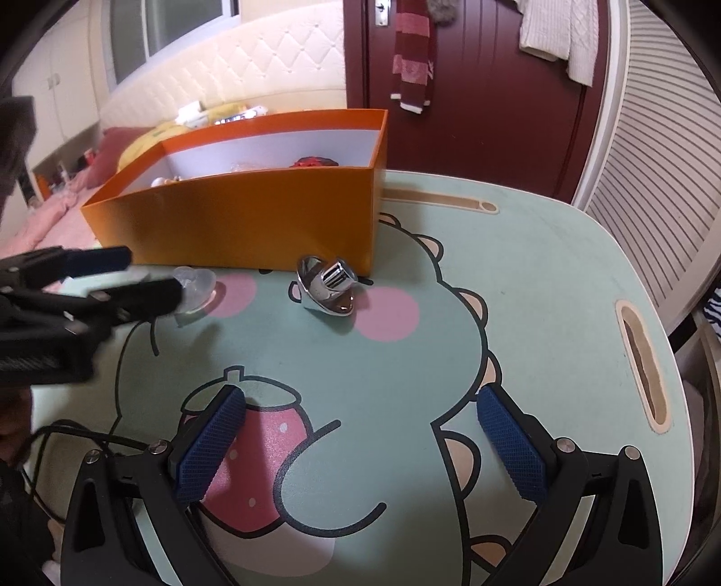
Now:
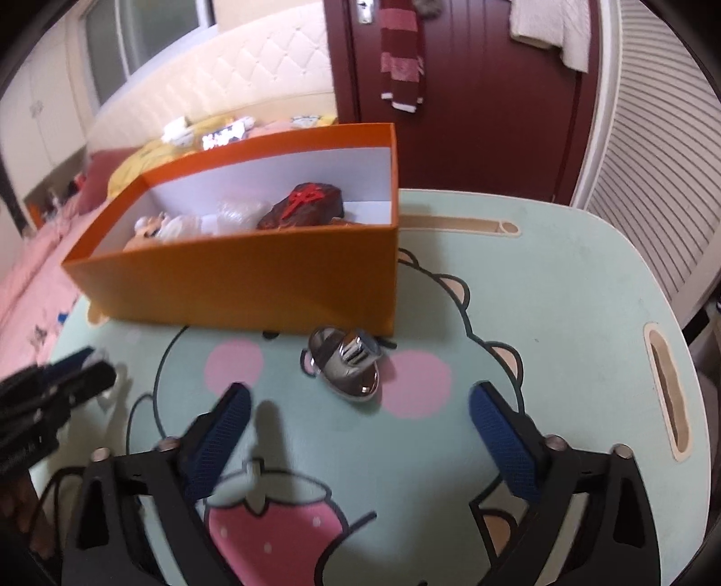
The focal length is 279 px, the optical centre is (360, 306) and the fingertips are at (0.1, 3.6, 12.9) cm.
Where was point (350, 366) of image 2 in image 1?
[329, 289]
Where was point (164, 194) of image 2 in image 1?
[179, 160]
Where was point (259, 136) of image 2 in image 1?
[270, 114]
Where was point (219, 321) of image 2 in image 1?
[221, 257]
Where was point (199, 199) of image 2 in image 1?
[210, 168]
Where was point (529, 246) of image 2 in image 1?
[505, 222]
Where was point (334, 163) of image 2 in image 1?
[333, 142]
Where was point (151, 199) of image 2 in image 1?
[167, 164]
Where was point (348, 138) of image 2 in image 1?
[346, 120]
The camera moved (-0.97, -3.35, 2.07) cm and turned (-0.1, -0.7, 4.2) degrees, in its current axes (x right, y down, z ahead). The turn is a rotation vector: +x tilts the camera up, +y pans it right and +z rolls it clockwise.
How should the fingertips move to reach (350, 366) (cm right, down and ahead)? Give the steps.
Match in image 1: (329, 289)
Lens distortion: small
With the camera's turn undone = (329, 289) rotated by (0.1, 0.7, -4.2) degrees = (331, 291)
Parallax in y = 291 - 366 = -75 px
Pixels from centre = 291 - 306 = -15 px
Depth = (focal length * move down - pixels from centre * move ahead) / parallax = (279 * (-3.35) - (-15) * 2.07) / (-75) = (-934.65 - (-31.05)) / (-75) = -903.6 / (-75) = 12.0 cm
Right of the camera = (x - centre x) * depth / focal length = (350 - 360) * 12.0 / 279 = -0.4 cm
Down from the camera = (y - centre y) * depth / focal length = (366 - 306) * 12.0 / 279 = 2.6 cm
From the fingertips = (right, down, depth) - fingertips = (-0.4, 2.6, 12.0) - (0.1, 3.6, 12.9) = (-0.5, -1.0, -0.9) cm
Would closing now pinch that exact spot? maybe
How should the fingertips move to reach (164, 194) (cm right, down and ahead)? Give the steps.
Match in image 1: (179, 160)
Lens distortion: too large to triangulate
Estimated depth: about 20.2 cm
Right of the camera: about -18.7 cm
Down from the camera: about -10.8 cm
From the fingertips = (right, down, depth) - fingertips = (-18.7, -10.8, 20.2) - (0.1, 3.6, 12.9) = (-18.8, -14.4, 7.3) cm
Would closing now pinch that exact spot? no
